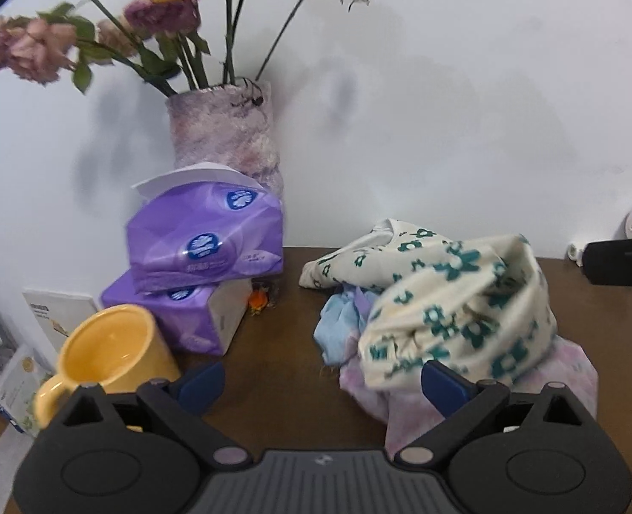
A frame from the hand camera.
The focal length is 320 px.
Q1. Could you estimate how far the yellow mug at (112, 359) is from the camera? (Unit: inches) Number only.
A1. 9.2

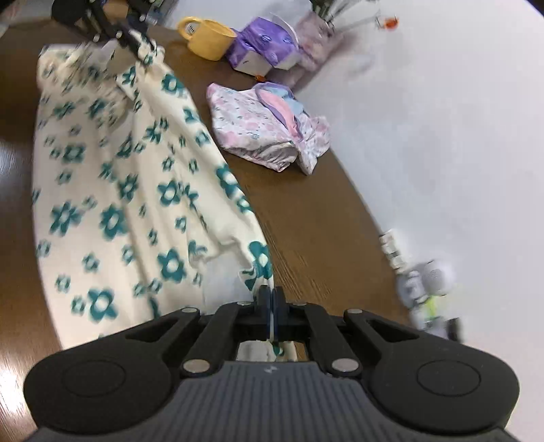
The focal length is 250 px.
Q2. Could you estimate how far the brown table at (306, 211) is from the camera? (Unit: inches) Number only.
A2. 16.5

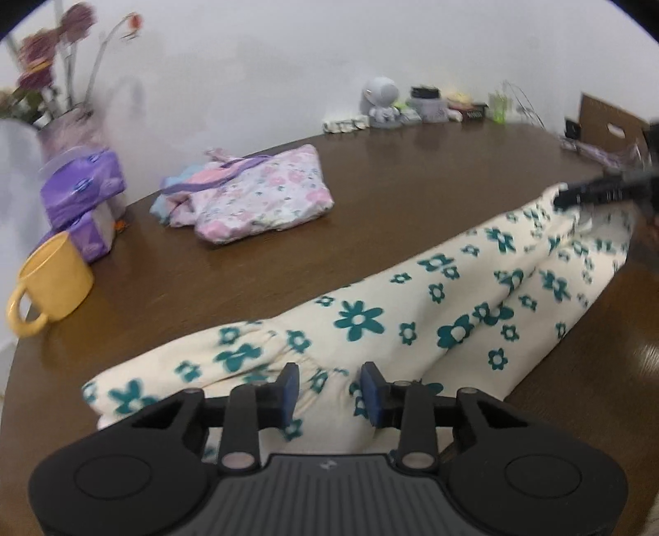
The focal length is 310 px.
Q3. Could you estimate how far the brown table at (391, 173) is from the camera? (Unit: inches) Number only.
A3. 16.5

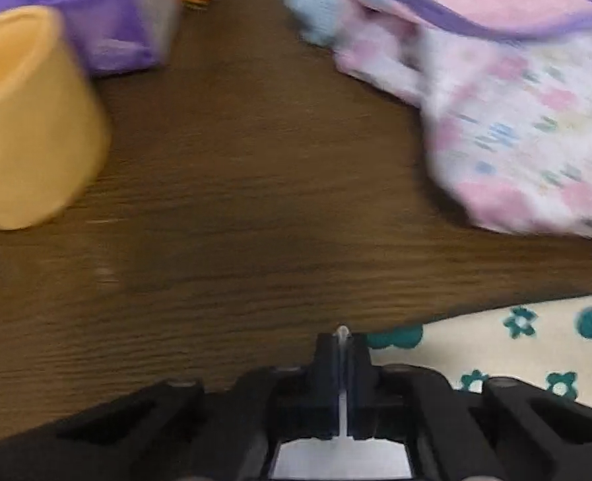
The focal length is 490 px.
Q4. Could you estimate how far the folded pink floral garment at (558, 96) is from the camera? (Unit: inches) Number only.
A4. 7.3

